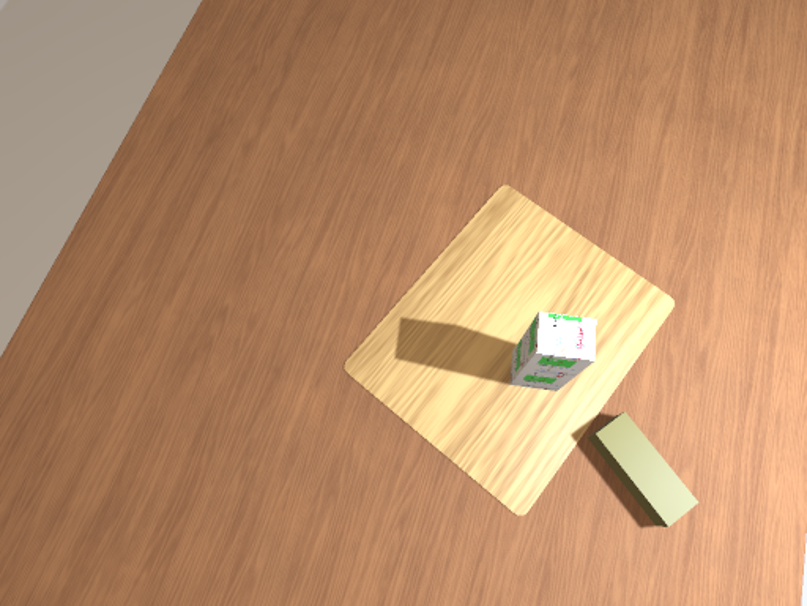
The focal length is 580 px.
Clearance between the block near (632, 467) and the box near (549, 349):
0.057 m
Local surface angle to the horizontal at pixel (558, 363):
89 deg
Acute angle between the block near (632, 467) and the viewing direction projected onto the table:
34 deg
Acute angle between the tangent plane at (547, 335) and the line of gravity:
90 deg
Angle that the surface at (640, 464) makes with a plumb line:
90 deg
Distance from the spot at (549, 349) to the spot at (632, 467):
0.178 m
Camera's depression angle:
70 deg
